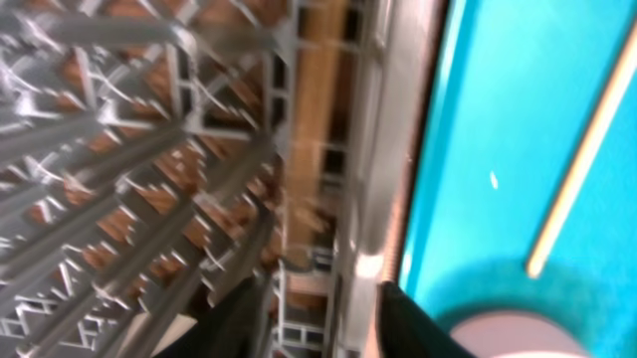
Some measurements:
Of the point at (369, 184) and the point at (300, 314), the one nearer the lens is the point at (369, 184).
Along the camera's viewing axis, the point at (446, 168) is 7.5 inches out.
The distance of the point at (369, 184) from the point at (505, 123) is about 5.0 inches.
Looking through the camera, the point at (506, 55) is about 6.4 inches away.
